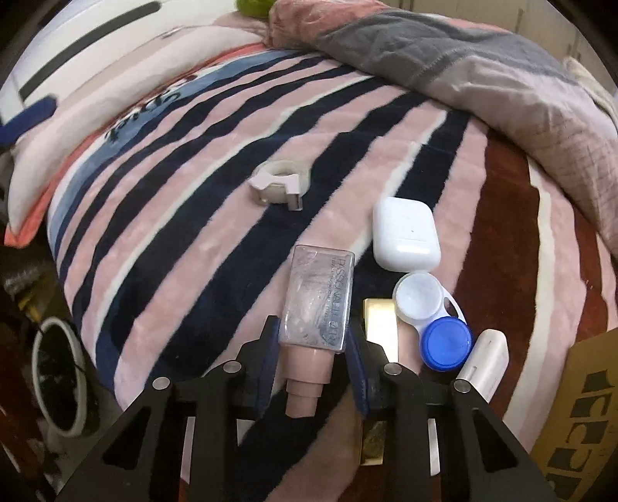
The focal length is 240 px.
How far is the spot at pixel (x=244, y=254) from me, looking through this camera in m?
Maybe 0.145 metres.
If you measured from the camera, would the spot at pixel (x=116, y=189) or the spot at pixel (x=458, y=202) be closer?
the spot at pixel (x=458, y=202)
Nearer to camera: the spot at pixel (x=401, y=152), or the spot at pixel (x=319, y=260)?
That's the spot at pixel (x=319, y=260).
Depth reading at the spot at pixel (x=107, y=237) in m?
The spot at pixel (x=107, y=237) sits about 0.156 metres away.
At what distance from the camera does the spot at pixel (x=387, y=191) appear in m?
About 0.160 metres from the camera.
Kindly provide the distance between the spot at pixel (x=244, y=254) and the spot at pixel (x=387, y=191). (in m)
It's about 0.108 metres.
